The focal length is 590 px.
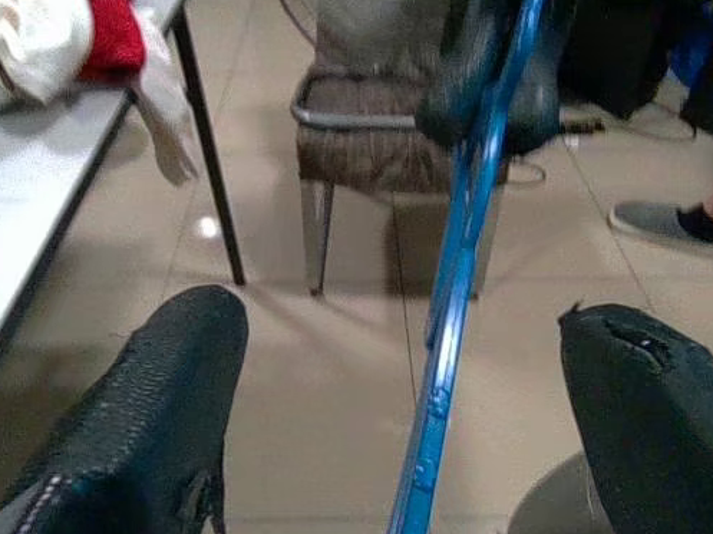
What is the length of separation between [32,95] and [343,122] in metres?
0.600

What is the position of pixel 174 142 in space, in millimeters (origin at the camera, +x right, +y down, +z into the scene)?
(-206, -139, 653)

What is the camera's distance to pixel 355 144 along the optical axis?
1.040 m

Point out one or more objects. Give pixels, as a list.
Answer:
- bar (464, 284)

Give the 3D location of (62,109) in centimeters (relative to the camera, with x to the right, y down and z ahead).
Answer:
(-25.2, -13.4, 49.3)

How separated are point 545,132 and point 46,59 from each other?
0.461 metres

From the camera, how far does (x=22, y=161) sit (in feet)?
1.468

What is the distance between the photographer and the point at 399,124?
1.019 metres

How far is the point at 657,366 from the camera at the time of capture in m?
0.076

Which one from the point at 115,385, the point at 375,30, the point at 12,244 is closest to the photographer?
the point at 115,385

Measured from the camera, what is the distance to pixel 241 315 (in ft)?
0.324

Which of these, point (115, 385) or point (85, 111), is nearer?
point (115, 385)

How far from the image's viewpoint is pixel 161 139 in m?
0.656

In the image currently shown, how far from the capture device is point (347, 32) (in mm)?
1054

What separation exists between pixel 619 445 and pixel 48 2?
1.817 feet

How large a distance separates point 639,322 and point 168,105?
0.599 meters

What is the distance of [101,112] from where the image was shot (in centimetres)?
49.4

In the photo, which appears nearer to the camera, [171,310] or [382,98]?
[171,310]
